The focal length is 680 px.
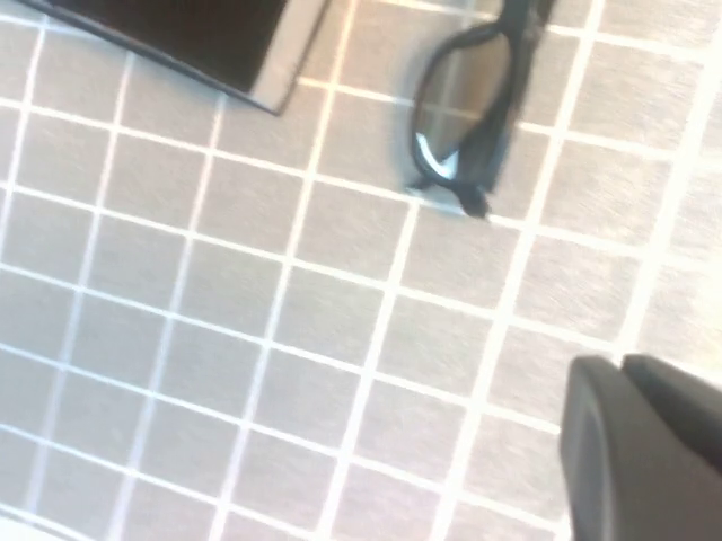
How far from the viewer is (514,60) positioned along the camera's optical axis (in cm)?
27.4

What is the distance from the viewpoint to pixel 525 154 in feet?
0.913

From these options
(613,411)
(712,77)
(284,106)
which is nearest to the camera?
(613,411)

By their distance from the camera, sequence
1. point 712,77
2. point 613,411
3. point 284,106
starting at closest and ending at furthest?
point 613,411, point 712,77, point 284,106

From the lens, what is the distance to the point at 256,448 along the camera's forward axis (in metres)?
0.309

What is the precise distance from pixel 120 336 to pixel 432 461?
156mm

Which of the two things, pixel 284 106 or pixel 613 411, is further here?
pixel 284 106

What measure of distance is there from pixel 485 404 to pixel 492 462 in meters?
0.025

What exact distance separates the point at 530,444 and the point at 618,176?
0.115 metres

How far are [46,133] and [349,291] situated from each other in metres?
0.164

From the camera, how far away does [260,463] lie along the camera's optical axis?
30.9 cm

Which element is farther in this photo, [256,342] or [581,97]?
[256,342]

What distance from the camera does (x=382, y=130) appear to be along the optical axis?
290 mm

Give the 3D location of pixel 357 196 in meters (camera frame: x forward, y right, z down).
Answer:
(0.294, 0.002, -0.035)

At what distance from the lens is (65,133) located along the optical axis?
1.058ft

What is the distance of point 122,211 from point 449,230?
0.152m

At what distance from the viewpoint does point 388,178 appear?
29.1 cm

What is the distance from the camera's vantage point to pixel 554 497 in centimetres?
28.2

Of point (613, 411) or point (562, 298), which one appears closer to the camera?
point (613, 411)

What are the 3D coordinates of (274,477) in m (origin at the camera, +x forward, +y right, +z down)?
(0.307, -0.035, 0.090)

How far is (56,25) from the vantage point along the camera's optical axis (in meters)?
0.321

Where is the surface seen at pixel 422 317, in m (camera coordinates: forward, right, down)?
(0.290, 0.030, 0.017)

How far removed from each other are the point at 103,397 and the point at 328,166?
15.4 cm
